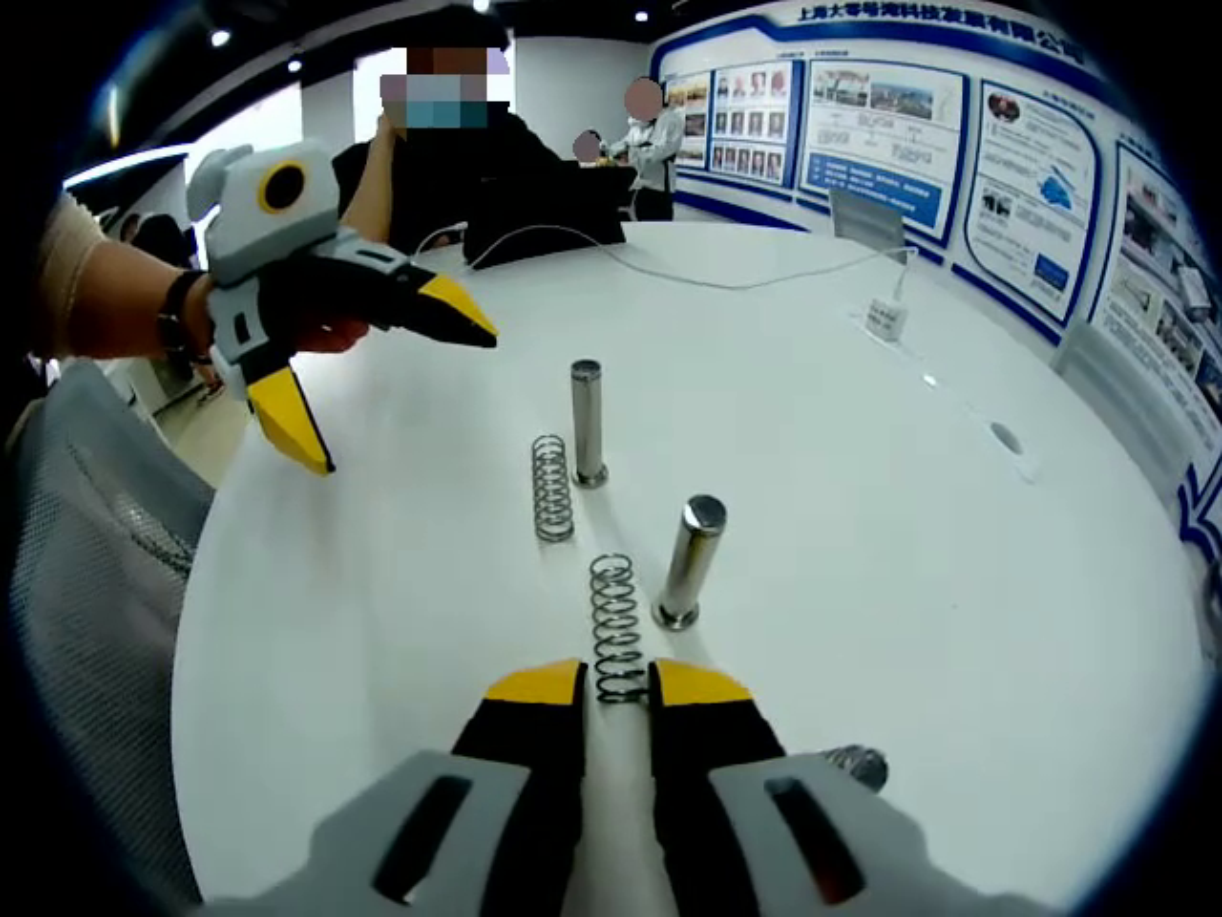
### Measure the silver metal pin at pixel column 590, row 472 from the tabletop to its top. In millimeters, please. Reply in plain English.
Its top is 58 millimetres up.

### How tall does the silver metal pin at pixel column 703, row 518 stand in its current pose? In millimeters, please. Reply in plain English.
It's 58 millimetres tall.

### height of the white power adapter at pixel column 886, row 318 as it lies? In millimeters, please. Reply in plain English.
It stands 42 millimetres high.

